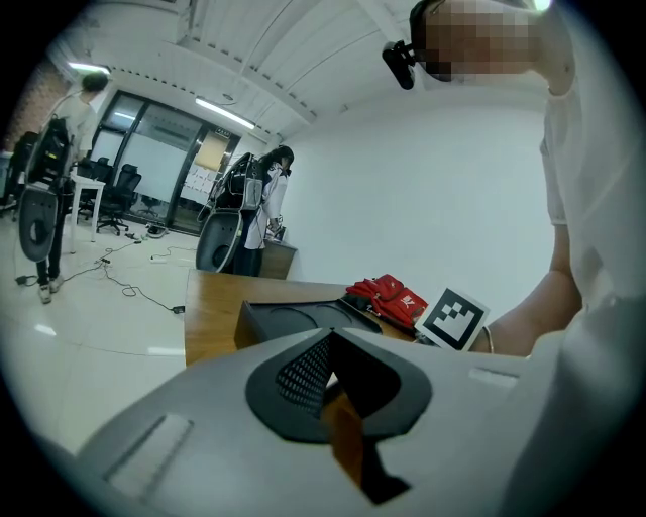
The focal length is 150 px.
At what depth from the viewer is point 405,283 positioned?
0.917 meters

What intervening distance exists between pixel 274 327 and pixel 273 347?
131 millimetres

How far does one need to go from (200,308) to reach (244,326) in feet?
0.448

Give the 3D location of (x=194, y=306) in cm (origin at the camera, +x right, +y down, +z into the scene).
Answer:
(-26.0, 9.8, 23.7)

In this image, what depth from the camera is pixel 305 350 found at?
7.5cm

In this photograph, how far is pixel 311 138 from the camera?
1983 millimetres

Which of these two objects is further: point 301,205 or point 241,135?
point 241,135

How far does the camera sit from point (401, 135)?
1.064 m

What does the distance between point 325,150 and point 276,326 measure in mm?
2070

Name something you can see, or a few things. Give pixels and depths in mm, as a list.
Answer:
- box [293, 317]: 236 mm

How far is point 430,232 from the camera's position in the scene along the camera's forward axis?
2.819ft

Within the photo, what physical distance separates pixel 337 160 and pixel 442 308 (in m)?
1.788

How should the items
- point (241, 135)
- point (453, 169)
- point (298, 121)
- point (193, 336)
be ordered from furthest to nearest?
point (241, 135) > point (298, 121) > point (453, 169) > point (193, 336)

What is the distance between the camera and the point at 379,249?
42.26 inches

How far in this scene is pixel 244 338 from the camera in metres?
0.192

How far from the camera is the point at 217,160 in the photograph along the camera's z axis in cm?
260.2

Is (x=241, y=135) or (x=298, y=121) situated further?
(x=241, y=135)

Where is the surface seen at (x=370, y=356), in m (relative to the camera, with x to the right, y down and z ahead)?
(0.024, 0.053, 0.071)
